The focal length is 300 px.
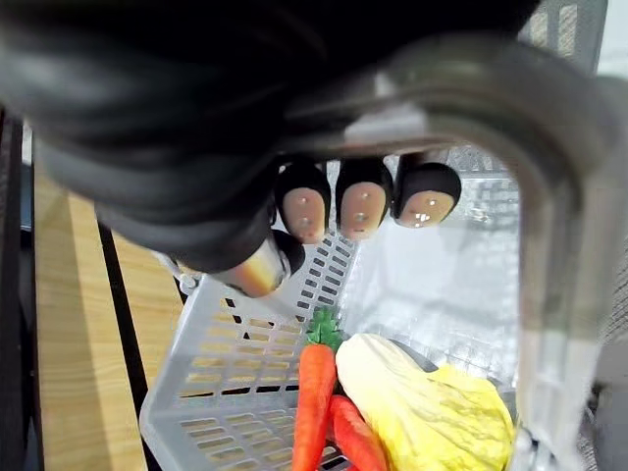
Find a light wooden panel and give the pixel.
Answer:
(69,343)

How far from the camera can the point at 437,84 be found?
1.98 inches

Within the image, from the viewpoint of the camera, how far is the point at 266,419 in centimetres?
26.7

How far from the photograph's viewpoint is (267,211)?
8.0cm

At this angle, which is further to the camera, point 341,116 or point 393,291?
point 393,291

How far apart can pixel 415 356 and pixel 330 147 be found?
278mm

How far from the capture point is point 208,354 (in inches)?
9.85

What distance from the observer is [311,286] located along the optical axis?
325mm

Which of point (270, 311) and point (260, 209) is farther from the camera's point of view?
point (270, 311)

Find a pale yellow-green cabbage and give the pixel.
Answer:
(426,411)

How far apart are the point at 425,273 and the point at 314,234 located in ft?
0.816

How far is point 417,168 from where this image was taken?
0.304 feet

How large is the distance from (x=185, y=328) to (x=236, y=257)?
17.9 cm

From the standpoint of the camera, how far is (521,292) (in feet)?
0.228

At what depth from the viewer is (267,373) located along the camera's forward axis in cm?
29.4

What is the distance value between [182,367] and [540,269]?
9.68 inches

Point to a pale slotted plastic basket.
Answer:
[235, 357]

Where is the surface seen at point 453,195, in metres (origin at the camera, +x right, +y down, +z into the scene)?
(0.045, -0.016, 0.091)

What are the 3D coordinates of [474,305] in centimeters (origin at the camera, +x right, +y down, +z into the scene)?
(16.0, 5.6, 28.1)

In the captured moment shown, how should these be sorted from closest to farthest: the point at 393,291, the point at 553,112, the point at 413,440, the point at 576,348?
the point at 553,112
the point at 576,348
the point at 413,440
the point at 393,291
